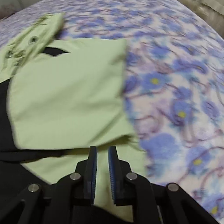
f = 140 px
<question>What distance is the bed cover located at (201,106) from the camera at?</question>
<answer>About 19.7 cm.</answer>
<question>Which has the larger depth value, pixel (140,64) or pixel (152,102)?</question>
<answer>Pixel (140,64).</answer>
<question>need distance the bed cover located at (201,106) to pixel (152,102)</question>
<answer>About 9.1 cm.</answer>
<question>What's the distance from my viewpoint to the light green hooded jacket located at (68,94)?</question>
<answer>About 22.2 cm.</answer>
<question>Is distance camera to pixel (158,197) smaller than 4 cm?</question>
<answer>Nope.</answer>
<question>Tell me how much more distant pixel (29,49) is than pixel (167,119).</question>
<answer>About 11.0 cm.</answer>
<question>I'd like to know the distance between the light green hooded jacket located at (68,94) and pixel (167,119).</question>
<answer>About 16.5 cm.</answer>
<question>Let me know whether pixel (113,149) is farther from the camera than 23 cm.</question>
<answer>Nope.</answer>
